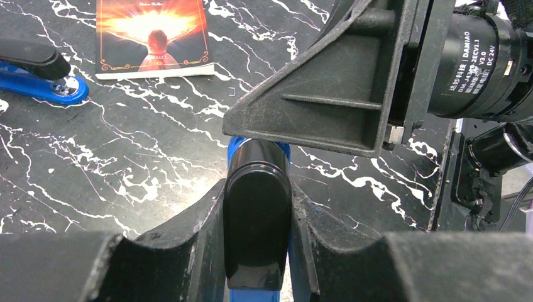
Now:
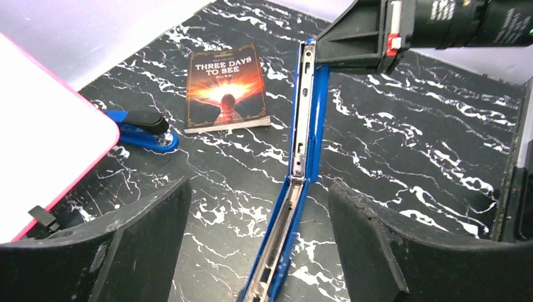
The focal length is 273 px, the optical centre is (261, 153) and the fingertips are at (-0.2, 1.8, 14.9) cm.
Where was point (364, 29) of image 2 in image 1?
out of view
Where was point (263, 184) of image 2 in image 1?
[206, 148]
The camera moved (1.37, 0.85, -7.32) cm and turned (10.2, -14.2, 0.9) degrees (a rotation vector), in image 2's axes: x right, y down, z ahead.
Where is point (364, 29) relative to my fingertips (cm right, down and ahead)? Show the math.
Match in image 1: out of view, so can't triangulate
Estimated depth: about 26.1 cm
Right of the camera: about 9.9 cm
Down from the camera: about -12.0 cm
From the fingertips = (right, down, depth) - fingertips = (9.9, -12.0, 26.1) - (-0.2, 1.8, 14.9) = (10.1, -13.8, 11.2) cm
If I closed now, would that point be between the fingertips? no
